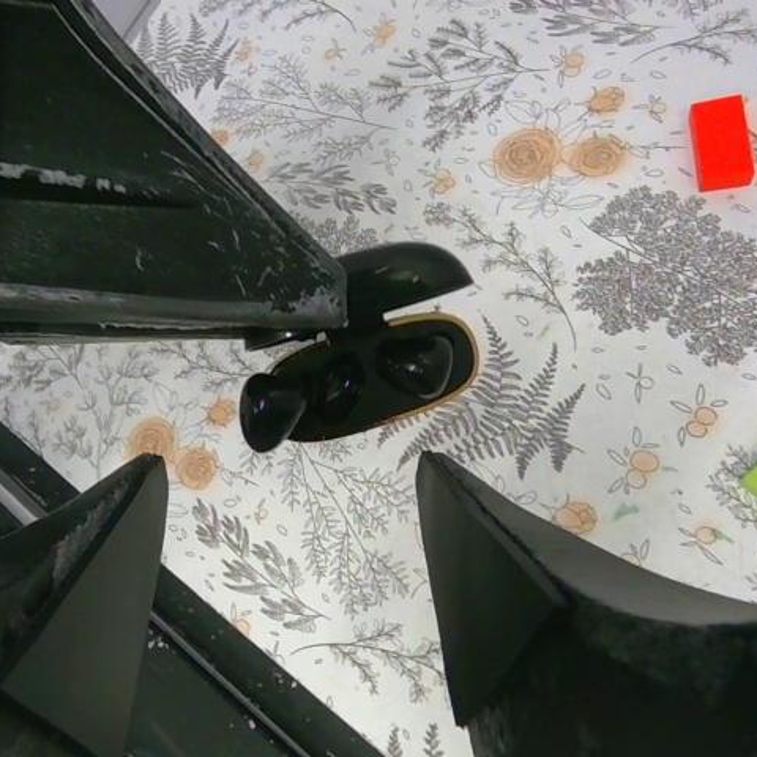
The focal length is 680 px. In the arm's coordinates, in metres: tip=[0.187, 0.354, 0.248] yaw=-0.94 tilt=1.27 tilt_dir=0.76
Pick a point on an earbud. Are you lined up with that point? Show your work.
Earbud: pixel (413, 361)
Going straight down, the gripper lands at: (478, 571)
Error right in the picture ~ 0.026 m (measured parallel to the ground, though from here the point appears left of the landing spot)
Error up in the picture ~ 0.026 m
Picture right, in the arm's axes = (cos(yaw), sin(yaw)) = (cos(-0.94), sin(-0.94)) = (0.590, -0.808)
Picture up, in the arm's axes = (-sin(yaw), cos(yaw)) = (0.808, 0.590)
Move = error right * picture right + error up * picture up = 0.026 * (0.590, -0.808) + 0.026 * (0.808, 0.590) = (0.036, -0.006) m
New position = tip + move = (0.187, 0.354) + (0.036, -0.006) = (0.223, 0.348) m
Length of the move = sqrt(0.036**2 + (-0.006)**2) = 0.036 m
Lined up (within 0.02 m)? 0.036 >= 0.02, so no
